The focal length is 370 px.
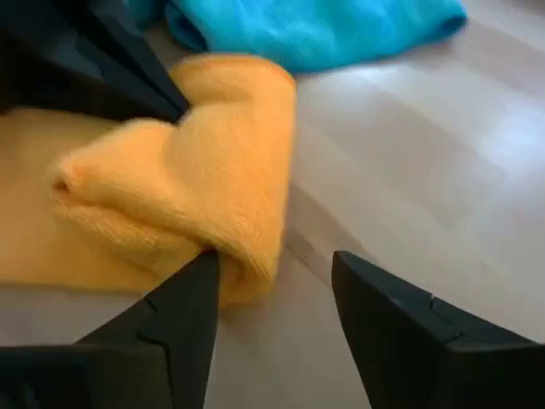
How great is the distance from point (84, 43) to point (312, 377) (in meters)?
0.144

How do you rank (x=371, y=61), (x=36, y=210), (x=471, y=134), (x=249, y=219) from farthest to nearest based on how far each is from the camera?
1. (x=371, y=61)
2. (x=471, y=134)
3. (x=36, y=210)
4. (x=249, y=219)

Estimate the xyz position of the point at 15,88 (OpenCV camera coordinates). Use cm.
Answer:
(-10.4, -4.7, 14.2)

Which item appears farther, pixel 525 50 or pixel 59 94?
pixel 525 50

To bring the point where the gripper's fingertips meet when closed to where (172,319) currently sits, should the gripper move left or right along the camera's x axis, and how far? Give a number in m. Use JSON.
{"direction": "left", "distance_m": 0.021}

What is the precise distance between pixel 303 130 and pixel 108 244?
99 millimetres

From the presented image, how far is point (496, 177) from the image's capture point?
16.0 cm

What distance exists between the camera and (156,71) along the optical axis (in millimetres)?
149

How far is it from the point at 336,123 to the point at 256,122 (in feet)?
0.173

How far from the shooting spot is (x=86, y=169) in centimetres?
11.4

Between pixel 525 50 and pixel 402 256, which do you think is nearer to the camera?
pixel 402 256

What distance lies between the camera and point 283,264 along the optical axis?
133mm

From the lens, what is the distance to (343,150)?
16.5cm

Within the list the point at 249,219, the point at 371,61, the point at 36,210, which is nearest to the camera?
the point at 249,219

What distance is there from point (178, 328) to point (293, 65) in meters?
0.166

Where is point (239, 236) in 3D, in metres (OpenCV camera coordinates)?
(-0.010, 0.010, 0.109)

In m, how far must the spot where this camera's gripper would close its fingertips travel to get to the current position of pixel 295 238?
0.029

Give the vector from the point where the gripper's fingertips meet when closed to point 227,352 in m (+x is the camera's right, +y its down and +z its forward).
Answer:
(-0.018, 0.029, 0.005)

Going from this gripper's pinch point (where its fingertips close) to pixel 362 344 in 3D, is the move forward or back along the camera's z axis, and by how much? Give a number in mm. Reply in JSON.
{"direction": "back", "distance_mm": 21}

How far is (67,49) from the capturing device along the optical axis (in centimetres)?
13.3

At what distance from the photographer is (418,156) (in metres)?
0.165

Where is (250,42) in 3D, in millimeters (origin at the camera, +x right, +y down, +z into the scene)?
(-12, -83, 189)

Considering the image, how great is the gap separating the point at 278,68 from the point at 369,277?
0.359ft

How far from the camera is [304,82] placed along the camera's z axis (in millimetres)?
194

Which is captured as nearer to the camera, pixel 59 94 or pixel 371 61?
pixel 59 94

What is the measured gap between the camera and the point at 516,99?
0.186 m

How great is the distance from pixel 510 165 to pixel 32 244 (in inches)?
7.75
